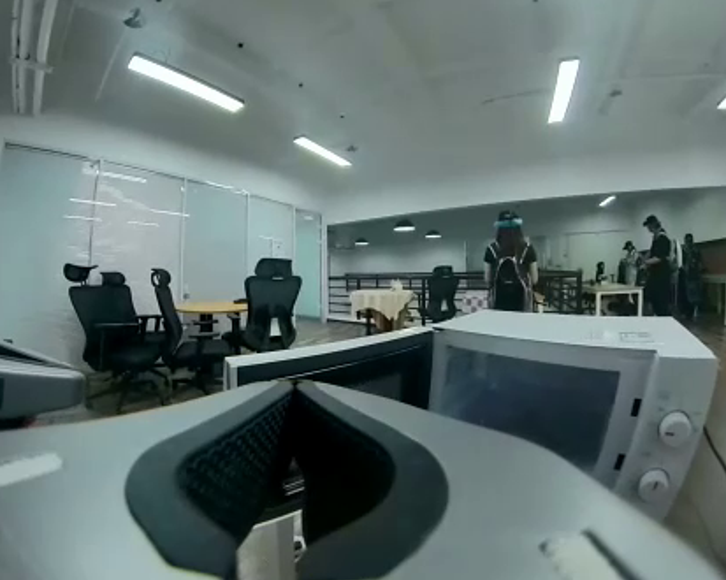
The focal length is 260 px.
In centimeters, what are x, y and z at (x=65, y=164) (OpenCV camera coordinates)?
(-309.6, -127.5, 151.0)

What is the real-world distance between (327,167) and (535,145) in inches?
157.96

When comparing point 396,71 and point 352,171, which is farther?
point 352,171

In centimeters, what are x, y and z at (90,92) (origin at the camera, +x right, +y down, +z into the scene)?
(-299.6, -222.6, 148.7)

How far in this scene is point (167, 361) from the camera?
175.8 centimetres

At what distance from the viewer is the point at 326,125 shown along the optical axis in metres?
4.021

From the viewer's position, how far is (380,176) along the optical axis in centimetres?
502.0

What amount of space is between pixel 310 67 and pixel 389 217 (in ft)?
9.878

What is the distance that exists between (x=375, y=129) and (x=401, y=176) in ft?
3.368

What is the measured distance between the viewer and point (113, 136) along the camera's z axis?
1897 millimetres

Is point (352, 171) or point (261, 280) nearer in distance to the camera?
point (261, 280)

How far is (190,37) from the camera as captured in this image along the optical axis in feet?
5.501

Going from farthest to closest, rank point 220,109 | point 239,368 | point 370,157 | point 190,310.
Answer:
point 370,157, point 220,109, point 190,310, point 239,368

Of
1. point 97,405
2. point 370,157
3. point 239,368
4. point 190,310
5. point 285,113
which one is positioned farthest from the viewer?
point 370,157

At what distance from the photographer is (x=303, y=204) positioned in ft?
16.192

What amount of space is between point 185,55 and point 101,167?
1670 mm

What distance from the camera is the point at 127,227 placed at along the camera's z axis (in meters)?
2.230

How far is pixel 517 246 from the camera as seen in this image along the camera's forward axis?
7.197 feet

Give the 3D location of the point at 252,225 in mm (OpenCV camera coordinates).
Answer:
(-1732, -1007, 3854)

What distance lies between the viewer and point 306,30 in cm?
206.1

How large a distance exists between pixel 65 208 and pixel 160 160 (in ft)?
4.365

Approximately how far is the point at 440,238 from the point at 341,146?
2.904m

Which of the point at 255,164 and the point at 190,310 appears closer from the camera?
the point at 190,310
